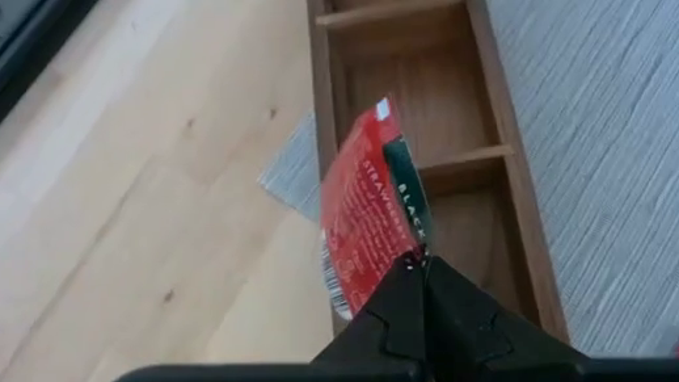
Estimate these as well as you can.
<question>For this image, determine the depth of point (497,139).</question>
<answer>That's 160 millimeters.</answer>
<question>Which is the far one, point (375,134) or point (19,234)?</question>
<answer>My answer is point (19,234).</answer>
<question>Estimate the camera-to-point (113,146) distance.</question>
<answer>Around 255 millimeters.</answer>
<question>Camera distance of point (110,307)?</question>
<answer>222 millimeters, roughly.</answer>
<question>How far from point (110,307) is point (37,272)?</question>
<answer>Around 52 millimeters.</answer>
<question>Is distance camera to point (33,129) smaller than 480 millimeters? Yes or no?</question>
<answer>yes</answer>
